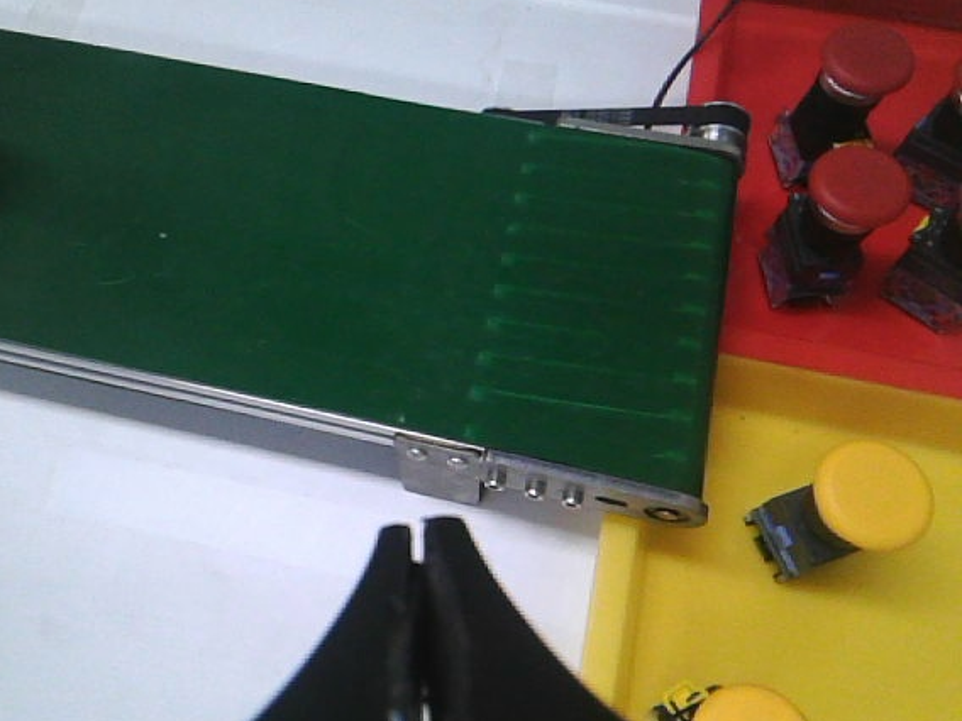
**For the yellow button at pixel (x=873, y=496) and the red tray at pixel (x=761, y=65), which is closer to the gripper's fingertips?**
yellow button

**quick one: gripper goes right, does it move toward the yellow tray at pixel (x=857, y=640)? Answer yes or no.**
yes

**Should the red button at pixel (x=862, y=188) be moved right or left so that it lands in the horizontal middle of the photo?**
left

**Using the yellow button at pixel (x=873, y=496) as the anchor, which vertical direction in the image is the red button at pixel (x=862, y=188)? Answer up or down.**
up

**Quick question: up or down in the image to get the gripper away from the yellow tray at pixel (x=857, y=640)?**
up

